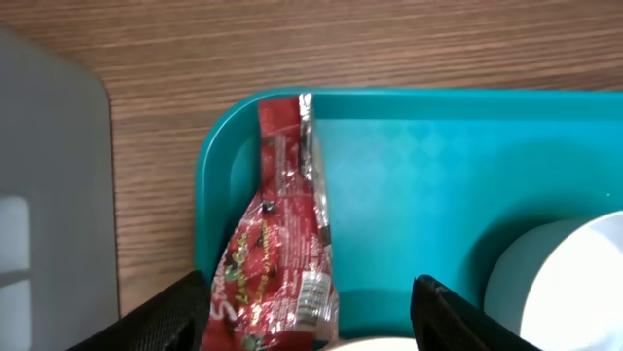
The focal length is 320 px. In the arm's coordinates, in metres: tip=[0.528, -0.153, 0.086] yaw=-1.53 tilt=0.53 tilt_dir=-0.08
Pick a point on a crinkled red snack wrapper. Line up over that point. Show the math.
Crinkled red snack wrapper: at (277, 254)
Going straight down, the gripper lands at: (301, 251)
Error right in the image ≈ -0.012 m
Error up in the image ≈ -0.003 m
Image right, in the arm's axes = (cos(yaw), sin(yaw)) = (cos(-1.53), sin(-1.53)) = (0.041, -0.999)
Image up, in the arm's axes = (-sin(yaw), cos(yaw)) = (0.999, 0.041)
Move = error right × image right + error up × image up = -0.012 × (0.041, -0.999) + (-0.003) × (0.999, 0.041) = (-0.003, 0.012) m
Target = tip + move = (0.528, -0.153) + (-0.003, 0.012) = (0.525, -0.141) m
Length of the move = √((-0.003)² + 0.012²) = 0.012 m
Already lined up (within 0.02 m)? 0.012 < 0.02, so yes
